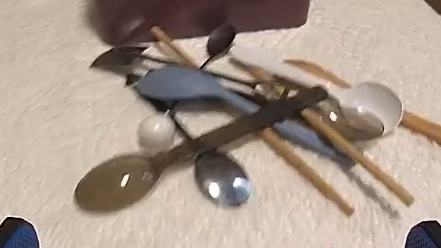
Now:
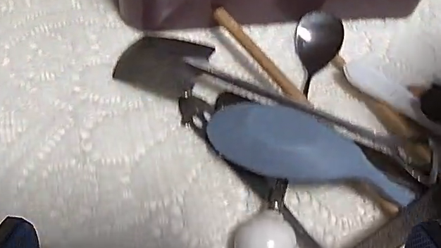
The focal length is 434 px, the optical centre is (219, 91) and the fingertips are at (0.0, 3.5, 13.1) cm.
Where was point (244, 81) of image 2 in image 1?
[162, 59]
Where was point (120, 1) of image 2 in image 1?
[99, 29]
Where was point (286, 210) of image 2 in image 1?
[175, 119]
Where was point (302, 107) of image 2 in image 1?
[194, 68]
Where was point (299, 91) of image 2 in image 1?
[198, 64]
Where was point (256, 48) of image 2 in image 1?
[174, 44]
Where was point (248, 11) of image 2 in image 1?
[179, 30]
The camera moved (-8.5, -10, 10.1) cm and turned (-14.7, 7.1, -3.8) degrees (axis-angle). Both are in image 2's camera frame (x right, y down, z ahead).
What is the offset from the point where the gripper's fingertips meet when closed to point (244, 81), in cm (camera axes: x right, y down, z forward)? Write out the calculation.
Match in image 1: (162, 59)
Lens distortion: small
With the camera's turn undone = (162, 59) rotated by (14.7, -7.1, 3.8) degrees = (107, -66)
Parallax in y = -66 - 81 = -147 px
Pixels from centre = -66 - 91 = -157 px
Depth = (focal length · move down - pixels from centre · move ahead) / parallax = (434 · (-10) - (-157) · 10.1) / (-147) = (-4340 - (-1585.7)) / (-147) = -2754.3 / (-147) = 18.7 cm
Right of the camera = (x - centre x) · depth / focal length = (244 - 219) · 18.7 / 434 = 1.1 cm
Down from the camera = (y - centre y) · depth / focal length = (81 - 91) · 18.7 / 434 = -0.4 cm
From the fingertips = (right, down, depth) - fingertips = (1.1, -0.4, 18.7) - (0.0, 3.5, 13.1) = (1.1, -3.9, 5.6) cm
Between the fingers? no
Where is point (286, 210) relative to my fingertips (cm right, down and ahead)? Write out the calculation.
Match in image 1: (175, 119)
Lens distortion: small
With the camera's turn undone = (175, 119) rotated by (14.7, -7.1, 3.8) degrees = (120, 1)
Parallax in y = 1 - 210 = -209 px
Pixels from centre = 1 - 91 = -90 px
Depth = (focal length · move down - pixels from centre · move ahead) / parallax = (434 · (-10) - (-90) · 10.1) / (-209) = (-4340 - (-909)) / (-209) = -3431 / (-209) = 16.4 cm
Right of the camera ≈ 2.6 cm
Down from the camera ≈ 4.7 cm
From the fingertips = (right, down, depth) - fingertips = (2.6, 4.7, 16.4) - (0.0, 3.5, 13.1) = (2.6, 1.2, 3.3) cm
Between the fingers? no
